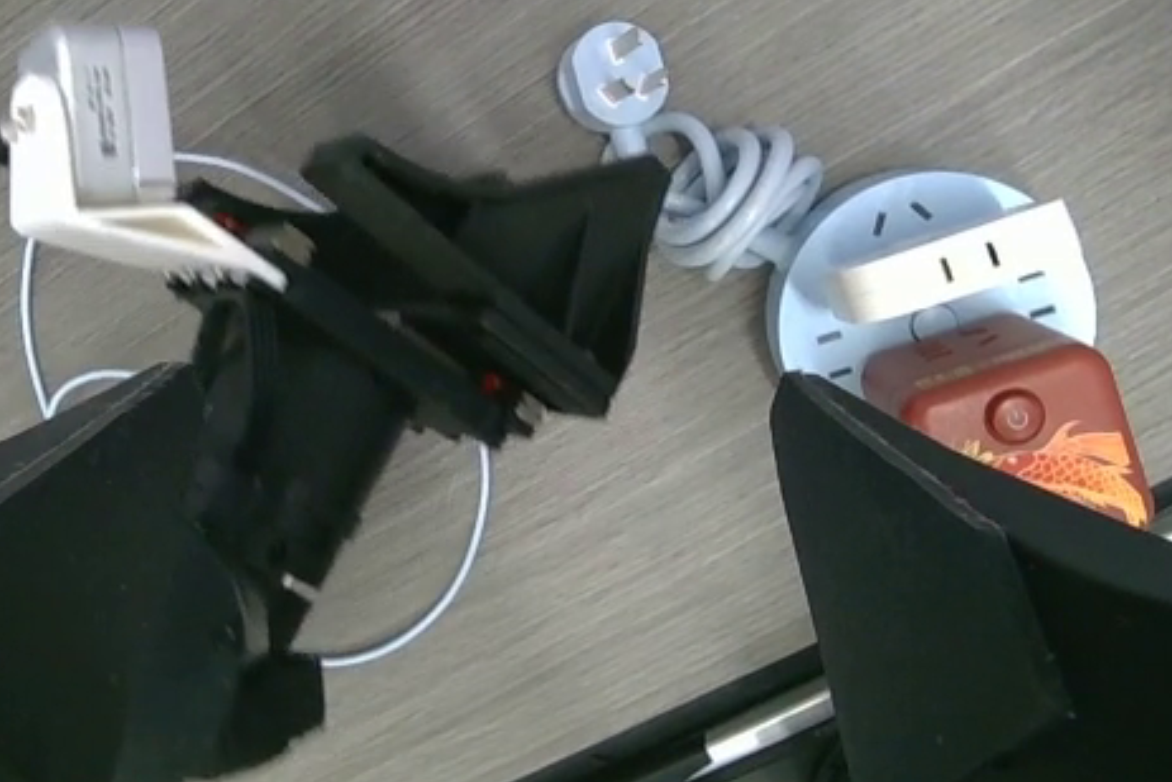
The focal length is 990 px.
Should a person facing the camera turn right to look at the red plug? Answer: no
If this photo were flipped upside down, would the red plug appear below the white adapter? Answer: no
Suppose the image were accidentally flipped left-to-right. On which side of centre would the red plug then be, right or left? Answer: left
